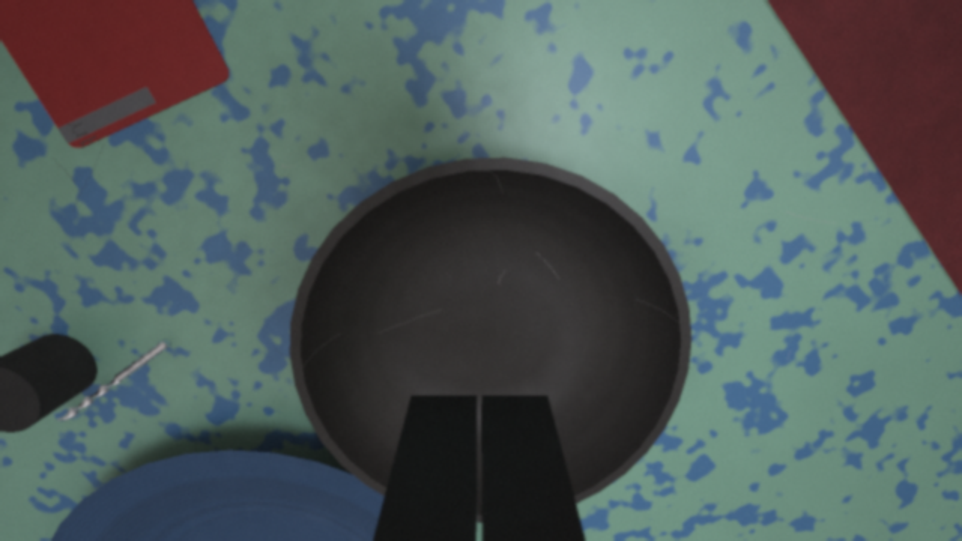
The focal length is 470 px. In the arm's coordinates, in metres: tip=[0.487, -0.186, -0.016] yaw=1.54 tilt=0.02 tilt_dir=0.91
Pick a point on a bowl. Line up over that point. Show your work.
Bowl: pixel (492, 314)
Going straight down, the gripper lands at: (476, 310)
Error right in the picture ≈ 0.005 m
Error up in the picture ≈ -0.001 m
Picture right, in the arm's axes = (cos(yaw), sin(yaw)) = (cos(1.54), sin(1.54)) = (0.031, 1.000)
Picture up, in the arm's axes = (-sin(yaw), cos(yaw)) = (-1.000, 0.031)
Move = error right × picture right + error up × picture up = 0.005 × (0.031, 1.000) + (-0.001) × (-1.000, 0.031) = (0.001, 0.005) m
Goal = tip + move = (0.487, -0.186) + (0.001, 0.005) = (0.488, -0.181) m
Distance to move = √(0.001² + 0.005²) = 0.005 m
Lined up to begin with (within 0.02 m)? 0.005 < 0.02, so yes
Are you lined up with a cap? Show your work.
Cap: pixel (42, 379)
Going straight down, the gripper lands at: (476, 310)
Error right in the picture ≈ -0.130 m
Error up in the picture ≈ -0.015 m
Picture right, in the arm's axes = (cos(yaw), sin(yaw)) = (cos(1.54), sin(1.54)) = (0.031, 1.000)
Picture up, in the arm's axes = (-sin(yaw), cos(yaw)) = (-1.000, 0.031)
Move = error right × picture right + error up × picture up = -0.130 × (0.031, 1.000) + (-0.015) × (-1.000, 0.031) = (0.011, -0.130) m
Goal = tip + move = (0.487, -0.186) + (0.011, -0.130) = (0.498, -0.316) m
Distance to move = √(0.011² + (-0.130)²) = 0.130 m
Lined up (within 0.02 m)? 0.130 ≥ 0.02, so no
